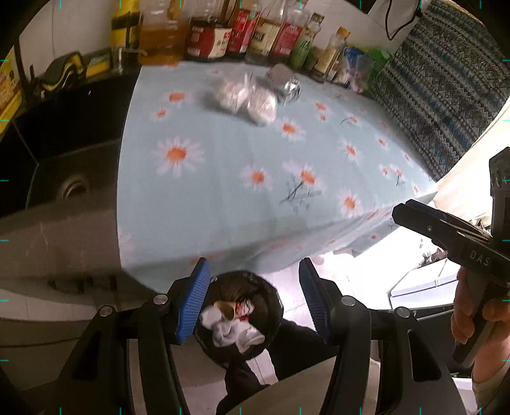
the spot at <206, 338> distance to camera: 43.4 cm
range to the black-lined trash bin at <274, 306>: 49.7 cm
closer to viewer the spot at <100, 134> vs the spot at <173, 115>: the spot at <173, 115>
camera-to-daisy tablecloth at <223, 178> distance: 22.0 cm
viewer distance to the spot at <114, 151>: 39.1 cm
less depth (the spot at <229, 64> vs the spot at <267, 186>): the spot at <267, 186>
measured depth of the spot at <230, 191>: 21.6 cm
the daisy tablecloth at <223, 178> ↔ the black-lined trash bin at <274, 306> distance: 41.4 cm
